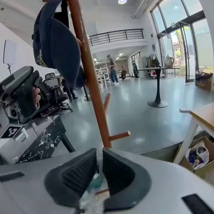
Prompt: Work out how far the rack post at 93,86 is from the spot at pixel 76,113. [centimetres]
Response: Best guess: 200.0 centimetres.

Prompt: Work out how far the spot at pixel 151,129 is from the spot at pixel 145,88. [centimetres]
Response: Best guess: 234.8 centimetres.

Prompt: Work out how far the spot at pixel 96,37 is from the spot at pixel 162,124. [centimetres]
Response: Best guess: 684.5 centimetres.

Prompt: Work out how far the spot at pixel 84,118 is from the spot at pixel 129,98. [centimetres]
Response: Best guess: 143.2 centimetres.

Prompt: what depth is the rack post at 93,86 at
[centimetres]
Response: About 23.6 centimetres.

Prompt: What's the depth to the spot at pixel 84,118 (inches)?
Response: 68.7 inches.

